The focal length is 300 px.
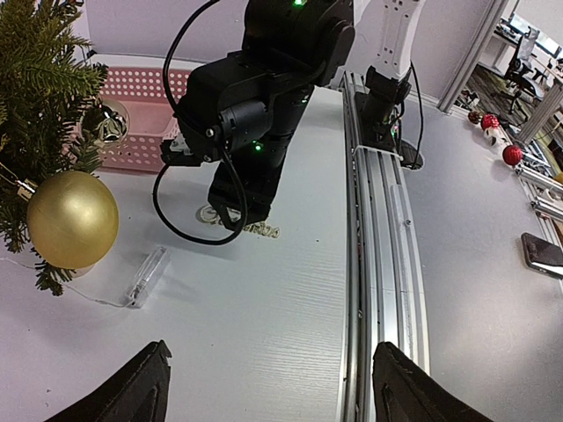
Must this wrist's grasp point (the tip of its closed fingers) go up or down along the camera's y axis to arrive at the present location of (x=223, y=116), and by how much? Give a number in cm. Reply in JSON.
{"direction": "up", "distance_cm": 11.2}

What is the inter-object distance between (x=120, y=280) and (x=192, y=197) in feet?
0.536

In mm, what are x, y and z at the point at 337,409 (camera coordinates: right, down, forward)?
(74, 236, 287)

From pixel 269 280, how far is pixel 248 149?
0.576ft

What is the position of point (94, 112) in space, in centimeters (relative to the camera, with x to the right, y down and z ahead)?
(-17.6, -9.2, 25.0)

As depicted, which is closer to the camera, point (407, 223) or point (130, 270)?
point (130, 270)

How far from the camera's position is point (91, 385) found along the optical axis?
25.5 centimetres

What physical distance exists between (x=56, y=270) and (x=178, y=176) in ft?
1.018

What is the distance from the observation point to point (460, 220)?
0.495 meters

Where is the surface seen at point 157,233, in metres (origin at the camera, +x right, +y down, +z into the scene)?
(-0.159, 0.038, 0.392)

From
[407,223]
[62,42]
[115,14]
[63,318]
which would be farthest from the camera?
[115,14]

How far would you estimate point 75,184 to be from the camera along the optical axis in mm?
138

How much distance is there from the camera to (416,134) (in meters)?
0.634

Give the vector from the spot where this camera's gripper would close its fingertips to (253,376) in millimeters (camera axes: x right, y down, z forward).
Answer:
(-22, 140, 207)

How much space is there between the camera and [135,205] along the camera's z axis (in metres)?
0.412

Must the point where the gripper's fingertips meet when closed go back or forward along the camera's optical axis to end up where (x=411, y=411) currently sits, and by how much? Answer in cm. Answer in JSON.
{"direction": "back", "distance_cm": 3.1}

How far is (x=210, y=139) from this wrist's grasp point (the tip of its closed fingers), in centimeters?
15.2

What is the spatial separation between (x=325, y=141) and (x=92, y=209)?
48.3 centimetres

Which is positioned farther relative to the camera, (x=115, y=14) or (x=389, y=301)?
(x=115, y=14)

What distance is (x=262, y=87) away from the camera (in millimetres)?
207

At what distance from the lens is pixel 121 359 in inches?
11.17

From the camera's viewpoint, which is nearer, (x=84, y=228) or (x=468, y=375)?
(x=84, y=228)

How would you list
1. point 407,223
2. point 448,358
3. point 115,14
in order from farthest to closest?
point 115,14, point 407,223, point 448,358

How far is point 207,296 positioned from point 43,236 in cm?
24.6

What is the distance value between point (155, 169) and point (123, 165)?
5.5cm

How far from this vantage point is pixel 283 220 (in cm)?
43.7

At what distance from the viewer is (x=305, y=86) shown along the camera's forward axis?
9.27 inches
